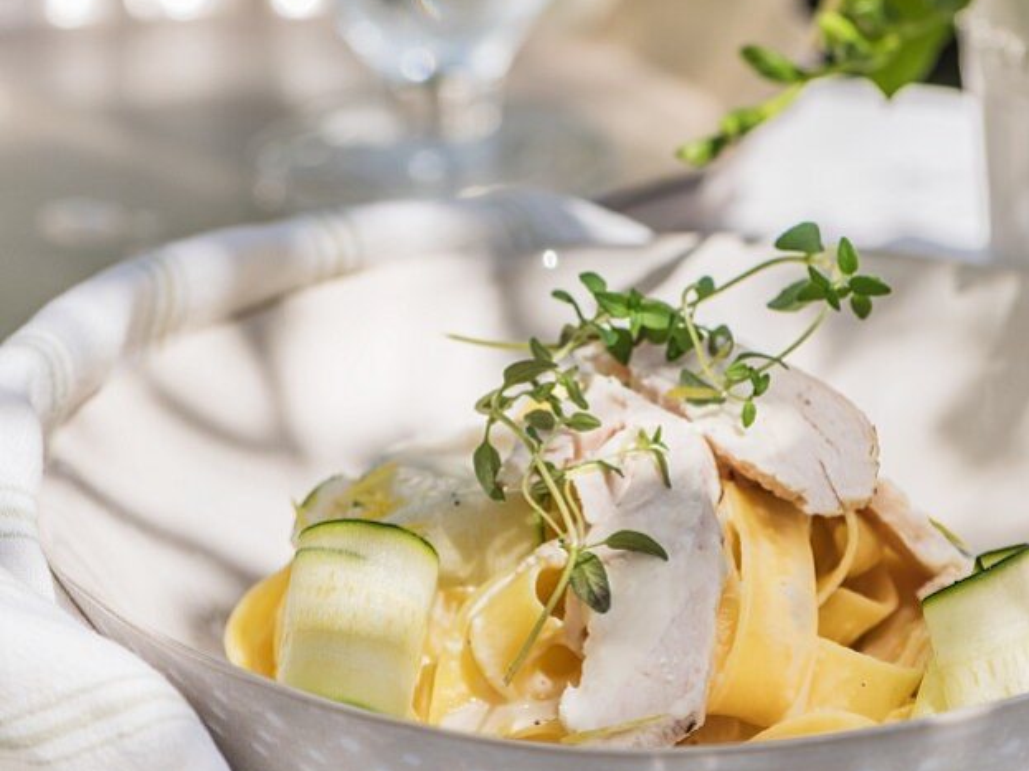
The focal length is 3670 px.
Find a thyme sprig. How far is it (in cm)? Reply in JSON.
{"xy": [702, 382], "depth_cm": 56.4}
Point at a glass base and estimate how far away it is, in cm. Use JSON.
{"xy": [422, 162], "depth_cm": 88.0}
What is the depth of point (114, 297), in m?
0.633
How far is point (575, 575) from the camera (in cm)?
52.8
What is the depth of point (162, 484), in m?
0.610
